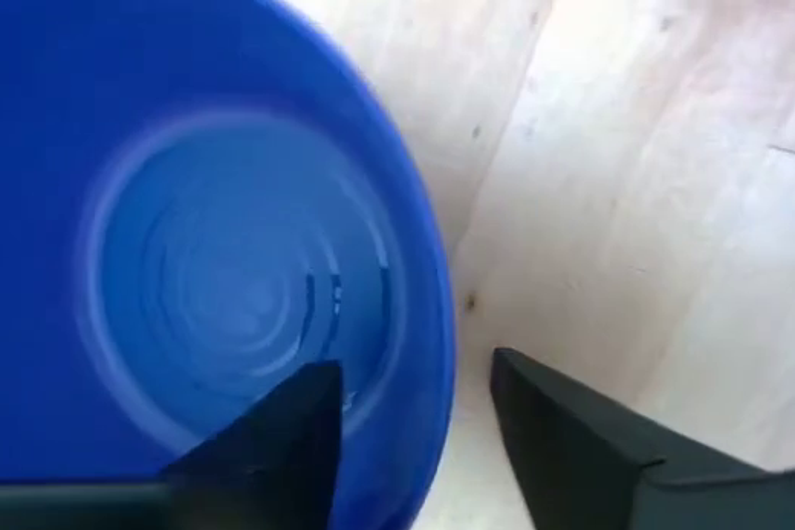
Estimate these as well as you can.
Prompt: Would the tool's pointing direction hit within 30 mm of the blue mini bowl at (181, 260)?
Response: nope

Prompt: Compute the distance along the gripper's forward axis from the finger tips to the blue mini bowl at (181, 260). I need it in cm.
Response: 2.6 cm

